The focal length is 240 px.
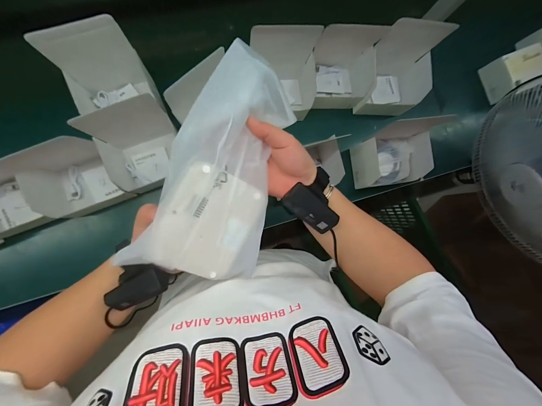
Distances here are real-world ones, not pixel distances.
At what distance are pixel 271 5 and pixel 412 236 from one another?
1093 mm

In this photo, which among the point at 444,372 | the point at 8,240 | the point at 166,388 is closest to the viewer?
the point at 166,388

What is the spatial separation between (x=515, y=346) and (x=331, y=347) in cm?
138.2

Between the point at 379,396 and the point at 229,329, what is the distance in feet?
0.418

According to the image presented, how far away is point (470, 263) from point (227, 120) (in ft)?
4.205

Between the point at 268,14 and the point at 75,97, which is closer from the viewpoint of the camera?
the point at 75,97

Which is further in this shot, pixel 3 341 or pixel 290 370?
pixel 3 341

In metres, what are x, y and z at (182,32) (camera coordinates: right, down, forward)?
(-0.233, -0.448, 0.623)

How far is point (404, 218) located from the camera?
115.6 centimetres

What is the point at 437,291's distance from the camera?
285 millimetres

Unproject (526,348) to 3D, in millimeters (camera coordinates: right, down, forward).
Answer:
(1018, 582, 948)

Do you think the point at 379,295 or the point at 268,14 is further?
the point at 268,14

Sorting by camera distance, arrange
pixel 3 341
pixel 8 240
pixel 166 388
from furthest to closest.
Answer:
pixel 8 240
pixel 3 341
pixel 166 388

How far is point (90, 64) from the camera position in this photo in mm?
495

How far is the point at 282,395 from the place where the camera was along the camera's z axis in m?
0.181

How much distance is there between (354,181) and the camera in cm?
65.5

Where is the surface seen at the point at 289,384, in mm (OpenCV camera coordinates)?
(15, 142, 186)

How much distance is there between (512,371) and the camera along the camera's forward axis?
20.9cm

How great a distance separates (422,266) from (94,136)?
0.594m

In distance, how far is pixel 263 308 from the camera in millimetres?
240

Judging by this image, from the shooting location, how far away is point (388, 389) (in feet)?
0.568

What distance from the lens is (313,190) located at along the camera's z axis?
0.294 meters

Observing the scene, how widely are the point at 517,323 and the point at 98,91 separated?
168.1 centimetres
